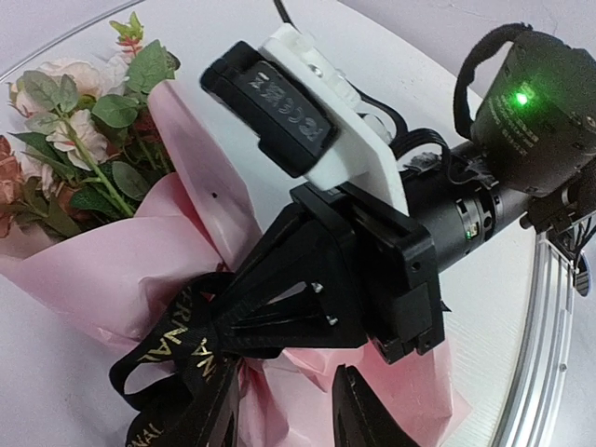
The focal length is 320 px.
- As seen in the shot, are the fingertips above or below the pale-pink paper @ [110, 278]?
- Below
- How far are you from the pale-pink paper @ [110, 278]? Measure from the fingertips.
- Approximately 9.2 centimetres
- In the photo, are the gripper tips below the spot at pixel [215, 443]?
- No
